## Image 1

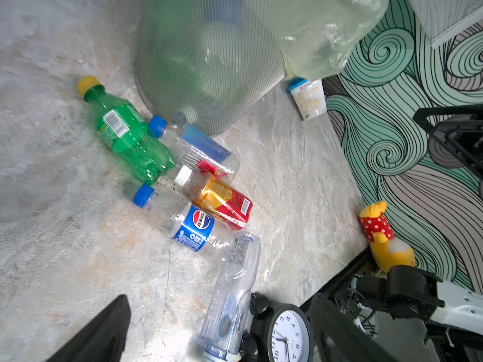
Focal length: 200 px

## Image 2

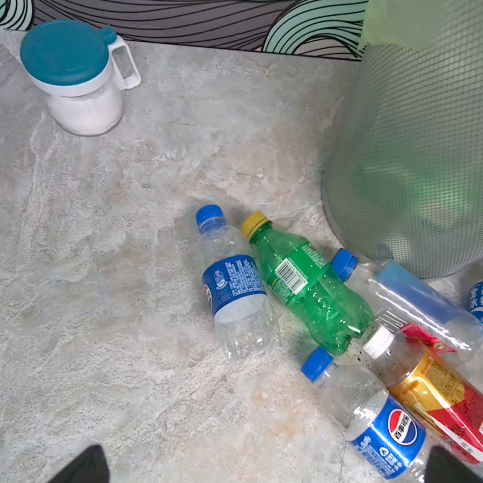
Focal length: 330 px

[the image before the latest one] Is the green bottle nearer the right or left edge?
left

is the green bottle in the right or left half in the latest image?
right

